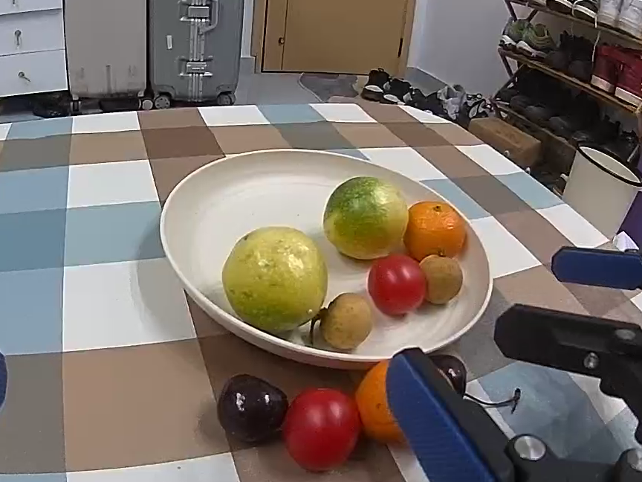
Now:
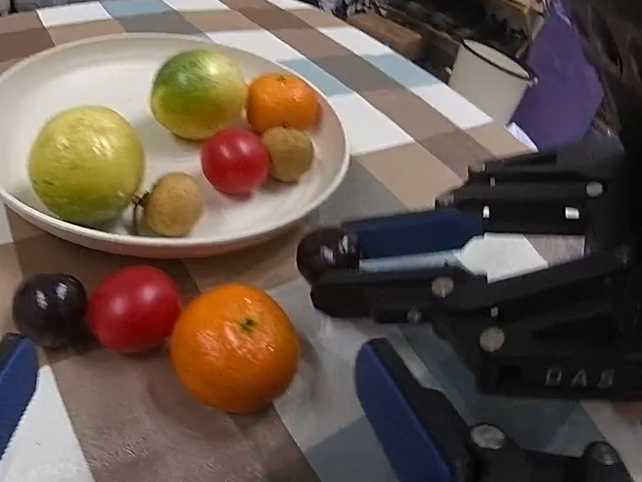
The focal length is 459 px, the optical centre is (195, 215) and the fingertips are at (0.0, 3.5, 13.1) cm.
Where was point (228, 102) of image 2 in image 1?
[394, 229]
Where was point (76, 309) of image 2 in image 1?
[277, 416]
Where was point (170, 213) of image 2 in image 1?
[347, 331]
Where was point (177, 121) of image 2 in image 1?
[349, 244]
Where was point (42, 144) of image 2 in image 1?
[242, 259]
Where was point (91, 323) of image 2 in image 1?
[286, 428]
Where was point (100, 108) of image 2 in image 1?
[290, 229]
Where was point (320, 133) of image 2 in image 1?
[466, 259]
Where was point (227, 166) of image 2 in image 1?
[392, 289]
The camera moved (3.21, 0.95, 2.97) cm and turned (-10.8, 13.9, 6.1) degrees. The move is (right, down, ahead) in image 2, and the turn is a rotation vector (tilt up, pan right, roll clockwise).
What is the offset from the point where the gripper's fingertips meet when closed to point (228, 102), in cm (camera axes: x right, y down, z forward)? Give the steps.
Match in image 1: (394, 229)
Lens distortion: too large to triangulate
Estimated depth ~ 23.4 cm
Right of the camera = (x - centre x) * depth / focal length = (228 - 195) * 23.4 / 459 = 1.7 cm
Down from the camera = (y - centre y) * depth / focal length = (102 - 215) * 23.4 / 459 = -5.8 cm
From the fingertips = (right, down, depth) - fingertips = (1.7, -5.8, 23.4) - (0.0, 3.5, 13.1) = (1.7, -9.3, 10.3) cm
Between the fingers? no
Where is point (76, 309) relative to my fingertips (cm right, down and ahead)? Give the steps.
Match in image 1: (277, 416)
Lens distortion: too large to triangulate
Estimated depth ~ 14.7 cm
Right of the camera ~ -4.0 cm
Down from the camera ~ 3.1 cm
From the fingertips = (right, down, depth) - fingertips = (-4.0, 3.1, 14.7) - (0.0, 3.5, 13.1) = (-4.0, -0.4, 1.6) cm
Between the fingers? no
